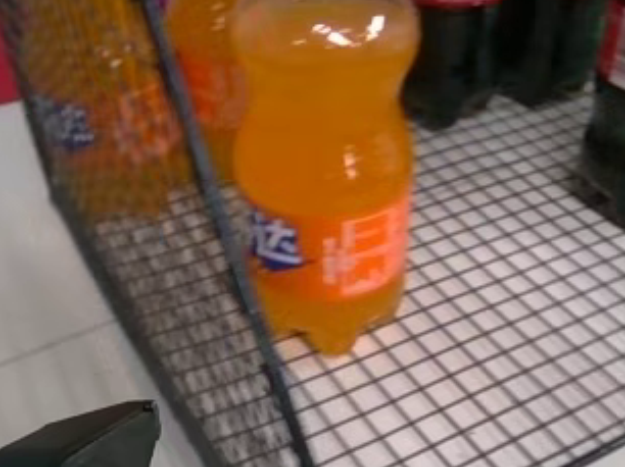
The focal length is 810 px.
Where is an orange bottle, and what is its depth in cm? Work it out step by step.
Position in the image: (321, 109)
Endpoints: (239, 111), (403, 111)
Size in pixels = 403 - 239 = 164 px
True size ≈ 5.1 cm
Depth = focal length * true size / size in pixels = 810 * 5.1 / 164 = 25.2 cm
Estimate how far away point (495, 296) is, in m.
0.325
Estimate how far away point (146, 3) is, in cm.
14.9
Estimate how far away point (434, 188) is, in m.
0.379
